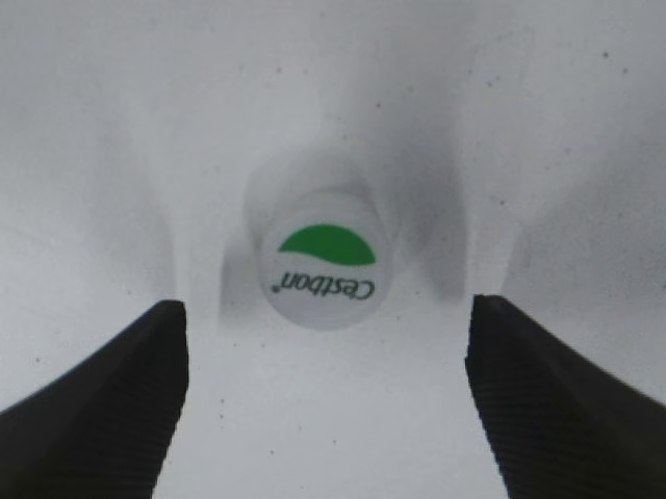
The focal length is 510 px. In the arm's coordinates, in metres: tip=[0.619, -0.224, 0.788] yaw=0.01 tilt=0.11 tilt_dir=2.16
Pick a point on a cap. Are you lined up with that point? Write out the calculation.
Cap: at (324, 273)
Where the gripper would land: (331, 323)
Offset right in the image ≈ -0.002 m
Offset up in the image ≈ 0.018 m
Image right, in the arm's axes = (cos(yaw), sin(yaw)) = (cos(0.01), sin(0.01)) = (1.000, 0.010)
Image up, in the arm's axes = (-sin(yaw), cos(yaw)) = (-0.010, 1.000)
Move = offset right · image right + offset up · image up = -0.002 · (1.000, 0.010) + 0.018 · (-0.010, 1.000) = (-0.002, 0.018) m
Target = tip + move = (0.619, -0.224) + (-0.002, 0.018) = (0.617, -0.206) m
Distance to move = √((-0.002)² + 0.018²) = 0.018 m
Lined up (within 0.02 m)? 0.018 < 0.02, so yes
